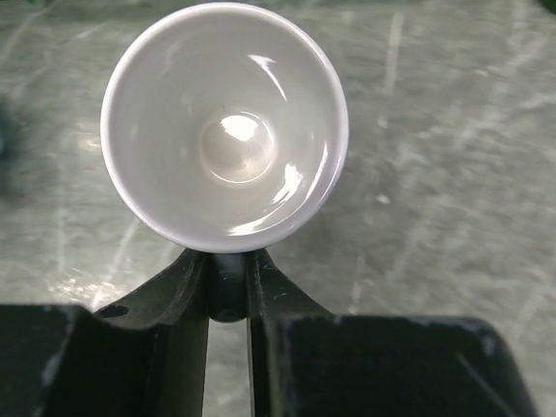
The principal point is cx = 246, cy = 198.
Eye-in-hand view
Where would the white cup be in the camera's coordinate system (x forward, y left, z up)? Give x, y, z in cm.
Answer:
(13.3, 0.8, 2.8)
